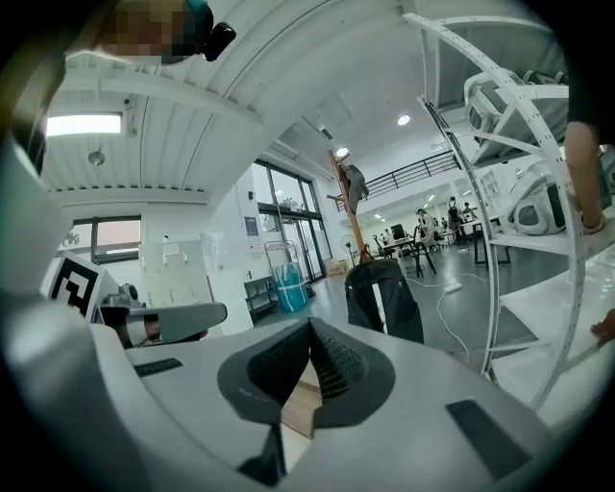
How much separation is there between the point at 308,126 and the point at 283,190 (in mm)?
2313

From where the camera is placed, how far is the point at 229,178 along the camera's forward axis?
6.713 ft

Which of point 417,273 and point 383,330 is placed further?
point 417,273

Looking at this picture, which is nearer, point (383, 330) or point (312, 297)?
point (383, 330)

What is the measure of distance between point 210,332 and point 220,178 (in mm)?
2430

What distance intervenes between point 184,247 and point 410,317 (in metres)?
2.58

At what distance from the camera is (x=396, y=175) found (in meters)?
5.03

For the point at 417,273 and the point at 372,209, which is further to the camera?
the point at 372,209

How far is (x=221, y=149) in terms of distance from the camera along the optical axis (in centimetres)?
157.8

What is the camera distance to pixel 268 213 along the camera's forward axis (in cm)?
395.1

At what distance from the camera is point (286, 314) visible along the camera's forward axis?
2.52 metres

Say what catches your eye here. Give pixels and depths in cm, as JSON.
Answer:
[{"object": "backpack", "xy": [381, 298], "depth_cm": 54.7}, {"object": "coat rack", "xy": [357, 233], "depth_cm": 67.6}]

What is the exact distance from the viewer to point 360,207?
20.161 feet

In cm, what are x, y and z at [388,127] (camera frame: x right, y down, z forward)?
(290.5, -435.4, 402.2)

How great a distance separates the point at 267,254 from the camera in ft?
11.18

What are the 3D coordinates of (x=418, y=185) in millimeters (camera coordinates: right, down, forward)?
(4255, -2355, 4629)

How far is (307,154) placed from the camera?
5111 millimetres

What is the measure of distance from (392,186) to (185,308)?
22.022 ft
